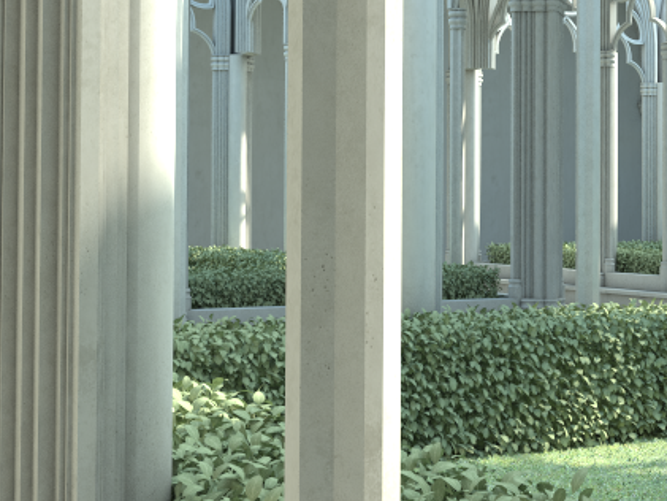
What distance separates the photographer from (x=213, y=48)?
2310 cm

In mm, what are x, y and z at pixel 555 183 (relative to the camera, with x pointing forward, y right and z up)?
(15652, 2492, 755)

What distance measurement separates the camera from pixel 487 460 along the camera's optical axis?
8.64 meters

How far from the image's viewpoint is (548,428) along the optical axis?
9.05 metres

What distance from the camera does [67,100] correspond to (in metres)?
3.50

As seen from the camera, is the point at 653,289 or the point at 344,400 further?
the point at 653,289

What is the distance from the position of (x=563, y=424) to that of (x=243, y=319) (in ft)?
18.7

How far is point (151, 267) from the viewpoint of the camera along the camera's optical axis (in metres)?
3.80

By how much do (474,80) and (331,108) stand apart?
23.2 m

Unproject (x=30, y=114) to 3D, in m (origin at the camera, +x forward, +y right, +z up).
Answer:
(3.54, -0.76, 0.34)

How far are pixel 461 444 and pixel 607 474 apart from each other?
942 mm

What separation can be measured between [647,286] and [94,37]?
60.2 feet

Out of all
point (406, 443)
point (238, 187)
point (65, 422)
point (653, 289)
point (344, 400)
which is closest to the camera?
point (344, 400)

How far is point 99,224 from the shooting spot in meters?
3.54

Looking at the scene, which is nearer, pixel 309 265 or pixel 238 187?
pixel 309 265

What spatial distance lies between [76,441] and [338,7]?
1.65 meters

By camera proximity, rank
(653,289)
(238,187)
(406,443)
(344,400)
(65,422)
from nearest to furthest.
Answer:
(344,400)
(65,422)
(406,443)
(653,289)
(238,187)

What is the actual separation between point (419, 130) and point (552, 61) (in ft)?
21.8

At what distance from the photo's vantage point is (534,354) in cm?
898

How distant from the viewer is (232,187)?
908 inches

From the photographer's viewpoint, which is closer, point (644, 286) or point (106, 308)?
point (106, 308)

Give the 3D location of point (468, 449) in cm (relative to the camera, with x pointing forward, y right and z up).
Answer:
(868, 83, -122)

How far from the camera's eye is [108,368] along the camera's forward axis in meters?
3.62
